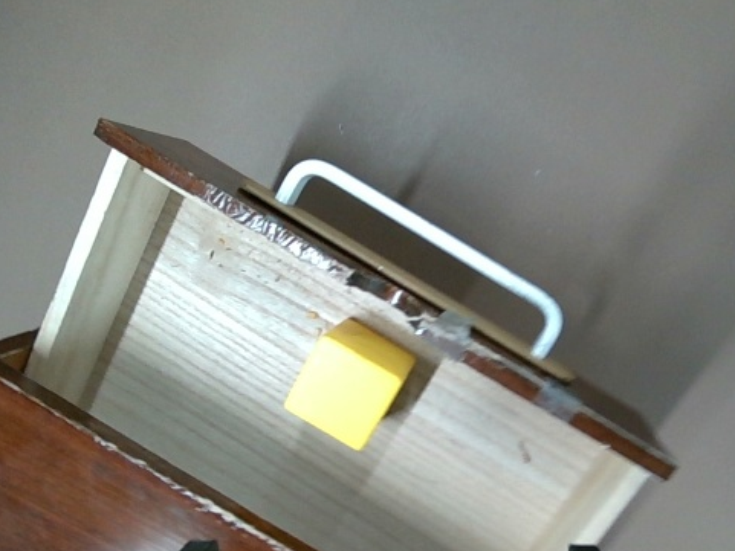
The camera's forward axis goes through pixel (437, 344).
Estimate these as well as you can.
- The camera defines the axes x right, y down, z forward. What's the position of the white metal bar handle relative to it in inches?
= (-2.7, -3.6, 12.1)
